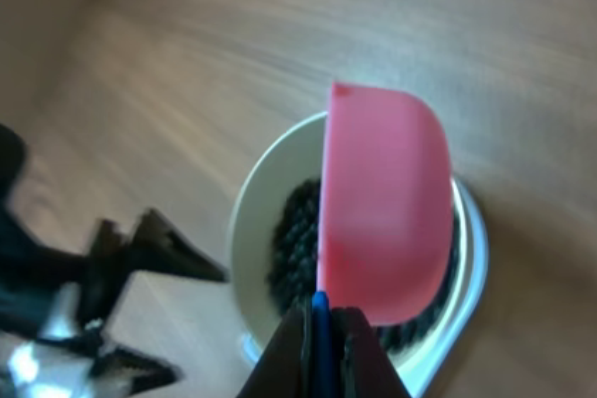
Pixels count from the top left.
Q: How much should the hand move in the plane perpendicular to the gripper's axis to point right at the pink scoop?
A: right: 1.6 centimeters, up: 1.7 centimeters
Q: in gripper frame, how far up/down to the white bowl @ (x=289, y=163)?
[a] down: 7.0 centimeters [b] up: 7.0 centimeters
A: a
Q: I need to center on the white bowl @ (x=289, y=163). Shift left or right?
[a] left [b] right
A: a
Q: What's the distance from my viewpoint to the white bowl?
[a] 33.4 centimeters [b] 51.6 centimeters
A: a
